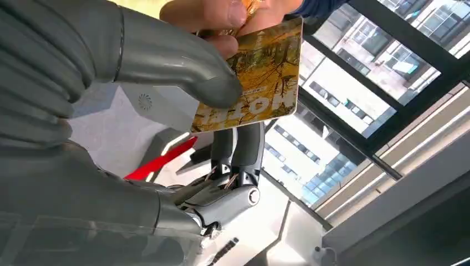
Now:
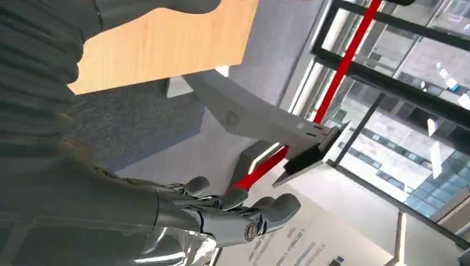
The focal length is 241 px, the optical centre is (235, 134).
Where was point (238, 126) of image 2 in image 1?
[152, 110]
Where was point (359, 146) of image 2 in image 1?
[271, 140]
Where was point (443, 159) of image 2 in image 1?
[330, 159]
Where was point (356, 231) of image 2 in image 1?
[255, 215]
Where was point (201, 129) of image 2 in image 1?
[112, 105]
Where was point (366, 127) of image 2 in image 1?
[278, 124]
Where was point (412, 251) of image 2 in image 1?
[296, 232]
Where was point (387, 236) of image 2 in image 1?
[279, 219]
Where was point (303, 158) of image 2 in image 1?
[210, 149]
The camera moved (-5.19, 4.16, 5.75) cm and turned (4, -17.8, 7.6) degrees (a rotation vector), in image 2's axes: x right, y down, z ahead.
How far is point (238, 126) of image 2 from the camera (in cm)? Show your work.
In image 1: (152, 110)
Lens distortion: small
With the camera's turn undone = (152, 110) rotated by (-4, 17.8, -7.6) degrees = (229, 134)
Shift in x = 229 - 238 = -9 px, too small to triangulate
Estimated depth ≈ 131.8 cm
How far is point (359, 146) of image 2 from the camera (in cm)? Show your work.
In image 1: (271, 140)
Lens distortion: small
With the camera's turn undone = (271, 140) rotated by (-4, 17.8, -7.6) degrees = (356, 148)
Shift in x = 356 - 359 = -3 px, too small to triangulate
Estimated depth ≈ 367.0 cm
